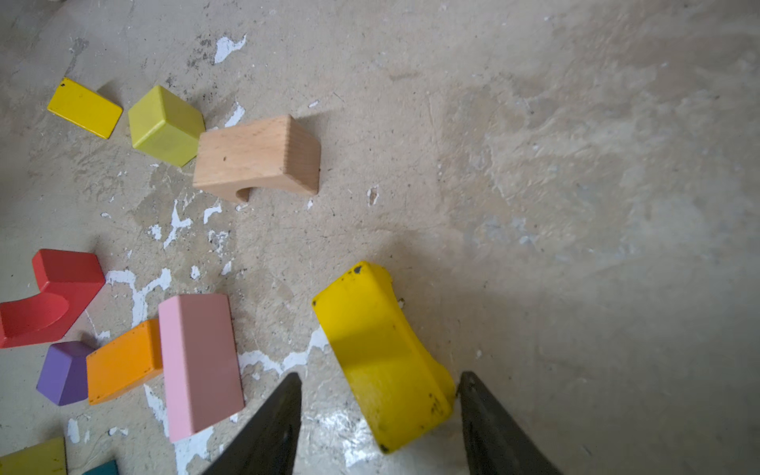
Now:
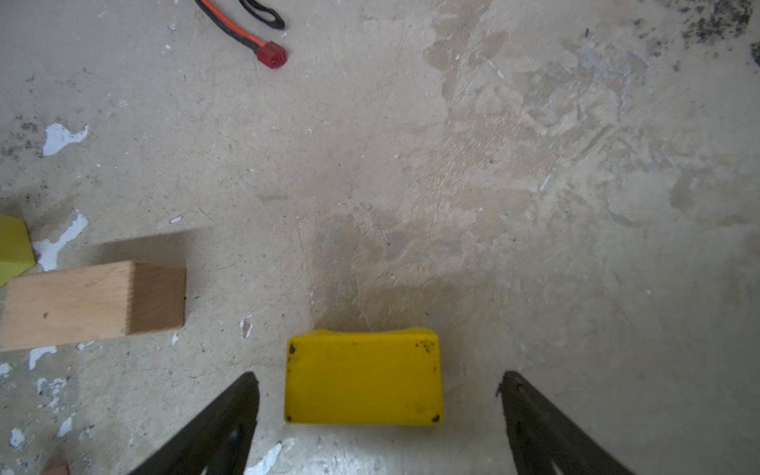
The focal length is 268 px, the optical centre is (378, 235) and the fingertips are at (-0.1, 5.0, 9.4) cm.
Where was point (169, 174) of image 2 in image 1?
[308, 66]
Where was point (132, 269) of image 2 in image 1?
[288, 120]
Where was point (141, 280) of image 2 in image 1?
[294, 132]
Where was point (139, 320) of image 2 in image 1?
[292, 166]
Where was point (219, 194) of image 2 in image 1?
[351, 78]
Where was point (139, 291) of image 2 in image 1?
[292, 141]
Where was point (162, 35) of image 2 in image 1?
out of view
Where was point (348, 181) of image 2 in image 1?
[486, 52]
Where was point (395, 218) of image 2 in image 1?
[541, 84]
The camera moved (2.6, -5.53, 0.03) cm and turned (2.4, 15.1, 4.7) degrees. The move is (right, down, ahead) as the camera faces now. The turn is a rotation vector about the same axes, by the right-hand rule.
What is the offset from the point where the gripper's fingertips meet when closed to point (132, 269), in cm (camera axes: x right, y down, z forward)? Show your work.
Same point in image 1: (288, 120)
Lens distortion: small
With the camera's turn undone = (288, 120) rotated by (-2.4, -15.1, -4.7) degrees = (192, 130)
Parallax in y = 130 - 269 = -139 px
Pixels from centre = 130 - 235 = -105 px
Depth = (focal length * move down - pixels from centre * move ahead) / parallax = (268 * (-5.53) - (-105) * 0.03) / (-139) = (-1482.04 - (-3.15)) / (-139) = -1478.89 / (-139) = 10.6 cm
Right of the camera = (x - centre x) * depth / focal length = (132 - 378) * 10.6 / 268 = -9.7 cm
Down from the camera = (y - centre y) * depth / focal length = (269 - 235) * 10.6 / 268 = 1.3 cm
From the fingertips = (right, down, depth) - fingertips = (-9.7, 1.3, 10.6) - (-0.1, 5.0, 9.4) = (-9.6, -3.7, 1.2) cm
Between the fingers? no
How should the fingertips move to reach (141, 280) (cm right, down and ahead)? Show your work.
Same point in image 1: (294, 132)
Lens distortion: small
With the camera's turn undone = (294, 132) rotated by (-2.4, -15.1, -4.7) degrees = (200, 143)
Parallax in y = 143 - 280 = -137 px
Pixels from centre = 143 - 235 = -92 px
Depth = (focal length * move down - pixels from centre * move ahead) / parallax = (268 * (-5.53) - (-92) * 0.03) / (-137) = (-1482.04 - (-2.76)) / (-137) = -1479.28 / (-137) = 10.8 cm
Right of the camera = (x - centre x) * depth / focal length = (141 - 378) * 10.8 / 268 = -9.6 cm
Down from the camera = (y - centre y) * depth / focal length = (280 - 235) * 10.8 / 268 = 1.8 cm
From the fingertips = (right, down, depth) - fingertips = (-9.6, 1.8, 10.8) - (-0.1, 5.0, 9.4) = (-9.5, -3.2, 1.4) cm
Between the fingers? no
